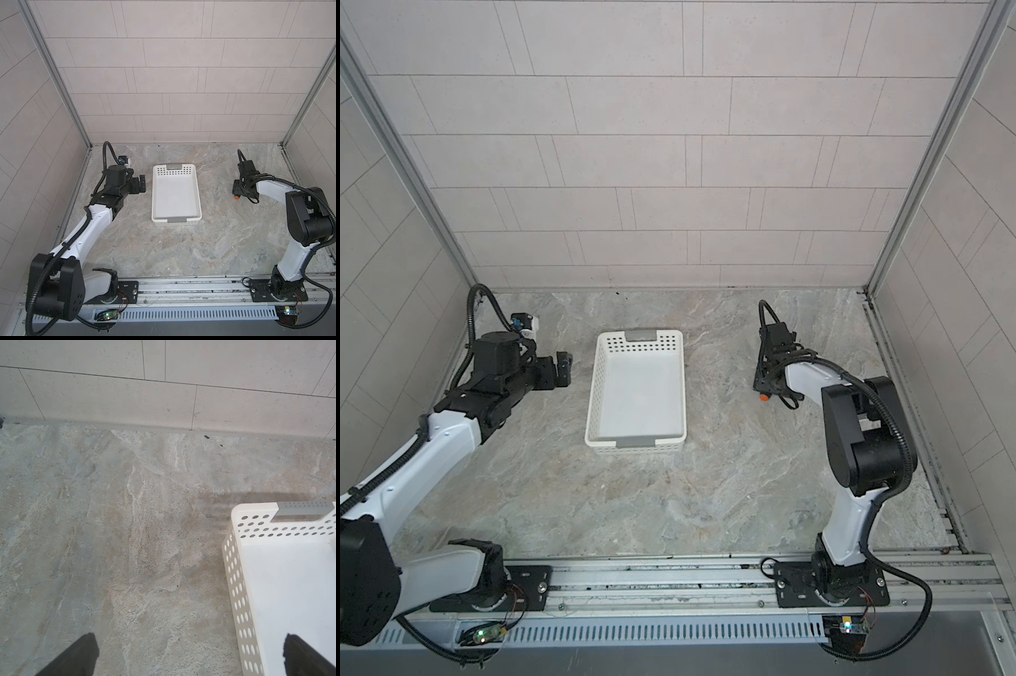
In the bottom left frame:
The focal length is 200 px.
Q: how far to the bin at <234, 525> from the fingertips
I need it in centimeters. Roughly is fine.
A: 15 cm.
